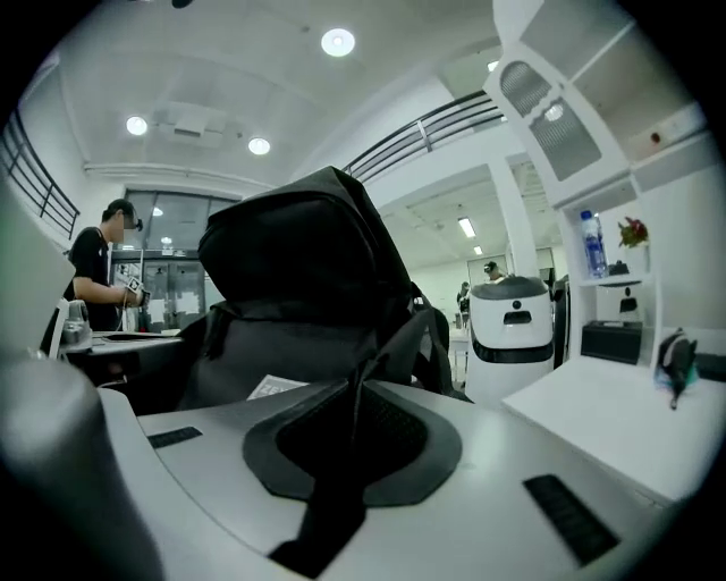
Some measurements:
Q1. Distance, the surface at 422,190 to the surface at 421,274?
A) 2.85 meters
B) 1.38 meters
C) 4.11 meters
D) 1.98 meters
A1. C

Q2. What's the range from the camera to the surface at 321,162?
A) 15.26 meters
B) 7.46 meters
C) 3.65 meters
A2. C

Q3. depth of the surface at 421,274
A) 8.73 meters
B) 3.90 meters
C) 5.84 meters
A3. C

